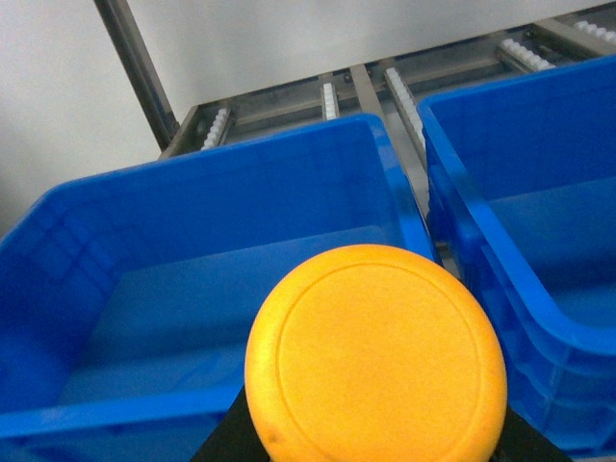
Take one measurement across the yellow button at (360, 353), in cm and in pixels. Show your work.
Real size ≈ 4.4 cm
Opposite edges: (247, 353), (500, 353)
Size in pixels = 500 − 247 = 253 px
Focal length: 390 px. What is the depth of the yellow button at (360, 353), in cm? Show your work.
Distance = focal length × real size ÷ size in pixels = 390 × 4.4 ÷ 253 = 6.8 cm
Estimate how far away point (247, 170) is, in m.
0.470
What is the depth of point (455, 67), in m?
1.031
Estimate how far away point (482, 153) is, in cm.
45.8
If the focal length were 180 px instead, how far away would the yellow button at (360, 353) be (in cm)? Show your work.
Distance = focal length × real size ÷ size in pixels = 180 × 4.4 ÷ 253 = 3.1 cm
